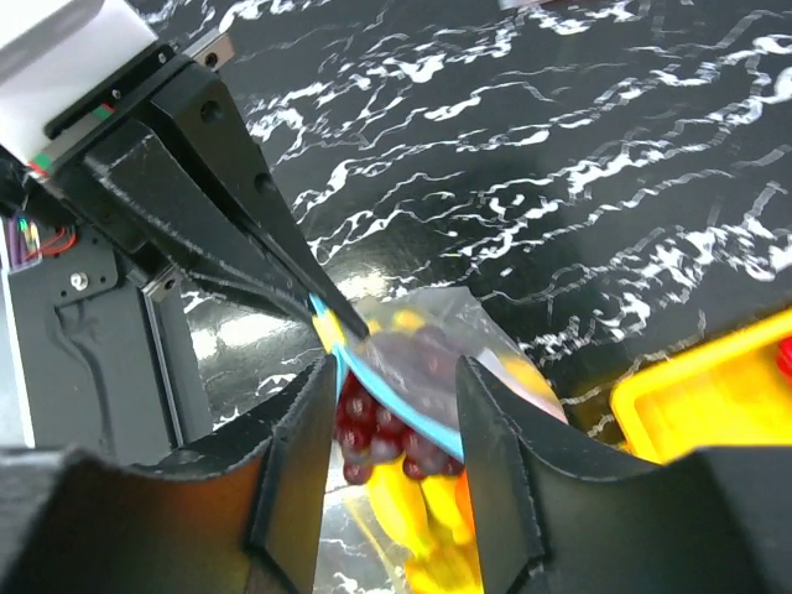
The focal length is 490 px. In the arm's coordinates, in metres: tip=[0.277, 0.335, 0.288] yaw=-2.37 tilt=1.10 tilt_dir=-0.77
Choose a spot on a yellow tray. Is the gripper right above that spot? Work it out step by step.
Yellow tray: at (719, 395)
Going straight down, the gripper lands at: (403, 377)
Offset right in the picture ≈ 0.249 m
Offset up in the picture ≈ -0.001 m
Picture right, in the arm's axes = (cos(yaw), sin(yaw)) = (cos(-2.37), sin(-2.37)) = (-0.717, -0.697)
Picture up, in the arm's axes = (-sin(yaw), cos(yaw)) = (0.697, -0.717)
Move = offset right × picture right + offset up × picture up = 0.249 × (-0.717, -0.697) + (-0.001) × (0.697, -0.717) = (-0.179, -0.173) m
Goal = tip + move = (0.277, 0.335) + (-0.179, -0.173) = (0.098, 0.162) m
Length of the move = √((-0.179)² + (-0.173)²) = 0.249 m
Lined up (within 0.02 m)? 0.249 ≥ 0.02, so no
